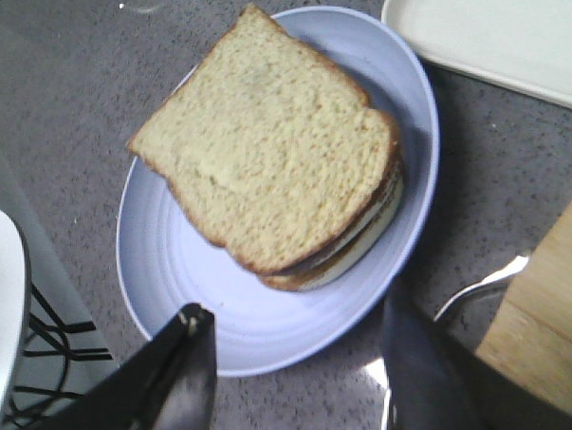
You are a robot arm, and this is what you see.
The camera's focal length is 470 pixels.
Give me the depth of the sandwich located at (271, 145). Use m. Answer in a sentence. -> The photo places the sandwich located at (271, 145) at a depth of 0.228 meters.
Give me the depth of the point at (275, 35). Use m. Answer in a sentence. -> The photo places the point at (275, 35) at a depth of 0.247 meters.
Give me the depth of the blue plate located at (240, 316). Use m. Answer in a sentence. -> The photo places the blue plate located at (240, 316) at a depth of 0.272 meters.
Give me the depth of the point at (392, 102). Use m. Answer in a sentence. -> The photo places the point at (392, 102) at a depth of 0.249 meters.
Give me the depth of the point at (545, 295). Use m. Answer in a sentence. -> The photo places the point at (545, 295) at a depth of 0.179 meters.
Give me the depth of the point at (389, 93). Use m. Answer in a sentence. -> The photo places the point at (389, 93) at a depth of 0.251 meters.
